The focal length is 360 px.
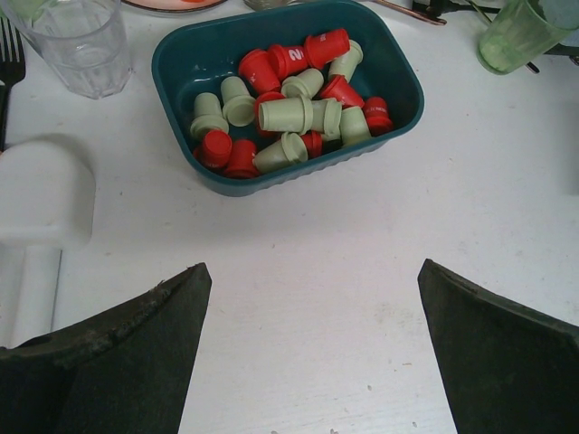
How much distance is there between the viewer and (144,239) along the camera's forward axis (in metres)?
0.322

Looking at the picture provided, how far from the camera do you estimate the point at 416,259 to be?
0.372 m

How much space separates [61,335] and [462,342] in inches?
4.03

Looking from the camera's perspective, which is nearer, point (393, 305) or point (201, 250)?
point (201, 250)

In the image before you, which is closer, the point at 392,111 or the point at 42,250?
the point at 42,250

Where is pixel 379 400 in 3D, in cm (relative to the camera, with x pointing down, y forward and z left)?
(16.8, 32.5, -8.3)

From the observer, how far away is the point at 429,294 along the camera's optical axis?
0.128 m

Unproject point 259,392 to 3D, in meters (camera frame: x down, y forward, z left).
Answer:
(0.152, 0.306, 0.027)

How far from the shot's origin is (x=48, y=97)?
34.0 centimetres

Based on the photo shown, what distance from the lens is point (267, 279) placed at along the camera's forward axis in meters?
0.335

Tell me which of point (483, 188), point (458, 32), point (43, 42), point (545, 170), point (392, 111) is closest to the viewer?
point (43, 42)

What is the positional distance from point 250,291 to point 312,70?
0.241m

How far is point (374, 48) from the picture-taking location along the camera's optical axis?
15.53 inches

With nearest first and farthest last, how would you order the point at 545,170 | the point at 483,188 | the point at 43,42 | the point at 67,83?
1. the point at 43,42
2. the point at 67,83
3. the point at 483,188
4. the point at 545,170

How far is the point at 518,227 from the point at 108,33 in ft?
1.522

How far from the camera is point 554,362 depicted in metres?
0.067

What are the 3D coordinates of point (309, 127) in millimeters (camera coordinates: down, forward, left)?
(-84, 328, -18)

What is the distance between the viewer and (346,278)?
1.152ft

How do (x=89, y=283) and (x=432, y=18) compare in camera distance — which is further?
(x=432, y=18)

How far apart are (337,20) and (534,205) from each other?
318 mm

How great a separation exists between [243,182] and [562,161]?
0.426 meters

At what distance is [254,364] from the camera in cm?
31.2

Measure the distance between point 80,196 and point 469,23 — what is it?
1.753 feet
